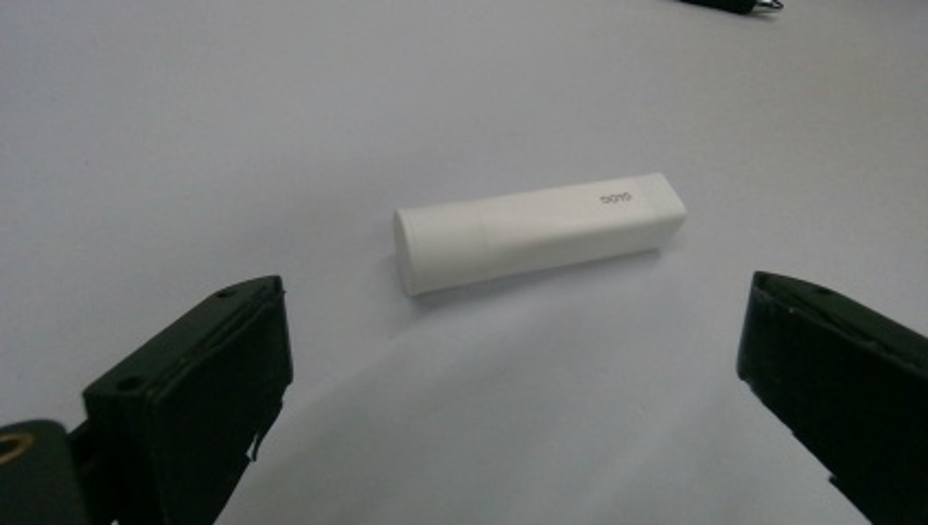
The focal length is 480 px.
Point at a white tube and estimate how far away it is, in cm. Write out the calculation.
Pixel: (541, 230)
Endpoints: (535, 192), (546, 268)
Span in the image = sqrt((546 - 535)^2 + (268 - 192)^2) = 77 px
Actual span ≈ 2.3 cm
Distance = focal length * actual span / span in the image = 480 * 2.3 / 77 = 14.3 cm
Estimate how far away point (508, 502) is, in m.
0.116
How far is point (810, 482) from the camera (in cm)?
12.6
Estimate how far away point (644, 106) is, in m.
0.209
